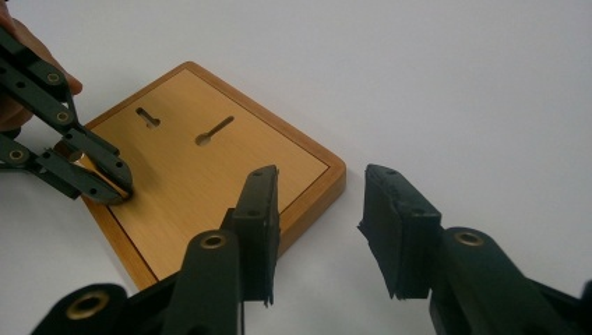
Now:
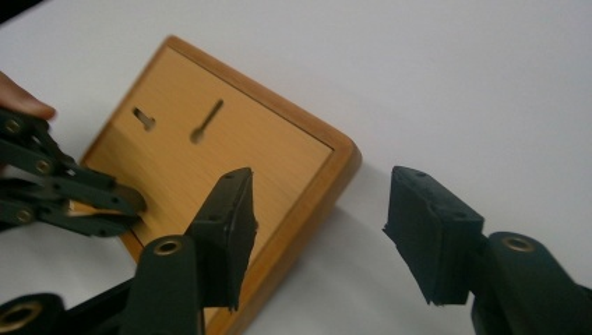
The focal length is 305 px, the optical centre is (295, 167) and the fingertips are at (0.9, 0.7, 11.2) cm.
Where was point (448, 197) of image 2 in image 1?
[412, 194]
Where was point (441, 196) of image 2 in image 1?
[406, 192]
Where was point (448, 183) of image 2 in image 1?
[416, 181]
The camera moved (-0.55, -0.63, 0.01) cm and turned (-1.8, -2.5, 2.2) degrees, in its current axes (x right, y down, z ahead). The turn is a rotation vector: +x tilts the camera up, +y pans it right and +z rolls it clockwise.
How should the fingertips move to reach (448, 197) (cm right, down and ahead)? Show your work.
Match in image 1: (412, 194)
Lens distortion: small
Without the rotation = (412, 194) rotated by (1.8, 2.5, -2.2) degrees = (428, 180)
Parallax in x = 428 − 448 = -20 px
Pixels from centre = 428 − 295 = 133 px
Depth = (focal length × move right − pixels from centre × move ahead) / parallax = (305 × (-0.55) − 133 × 0.01) / (-20) = (-167.75 − 1.33) / (-20) = -169.08 / (-20) = 8.5 cm
Right of the camera = (x − centre x) × depth / focal length = (448 − 295) × 8.5 / 305 = 4.3 cm
Down from the camera = (y − centre y) × depth / focal length = (197 − 167) × 8.5 / 305 = 0.8 cm
Offset = (right, down, depth) − fingertips = (4.3, 0.8, 8.5) − (0.9, 0.7, 11.2) = (3.4, 0.1, -2.7) cm
Between the fingers? maybe
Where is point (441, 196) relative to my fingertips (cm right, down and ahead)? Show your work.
Match in image 1: (406, 192)
Lens distortion: small
Without the rotation = (406, 192) rotated by (1.8, 2.5, -2.2) degrees = (422, 178)
Parallax in x = 422 − 441 = -19 px
Pixels from centre = 422 − 295 = 127 px
Depth = (focal length × move right − pixels from centre × move ahead) / parallax = (305 × (-0.55) − 127 × 0.01) / (-19) = (-167.75 − 1.27) / (-19) = -169.02 / (-19) = 8.9 cm
Right of the camera = (x − centre x) × depth / focal length = (441 − 295) × 8.9 / 305 = 4.3 cm
Down from the camera = (y − centre y) × depth / focal length = (196 − 167) × 8.9 / 305 = 0.8 cm
Offset = (right, down, depth) − fingertips = (4.3, 0.8, 8.9) − (0.9, 0.7, 11.2) = (3.4, 0.1, -2.3) cm
Between the fingers? maybe
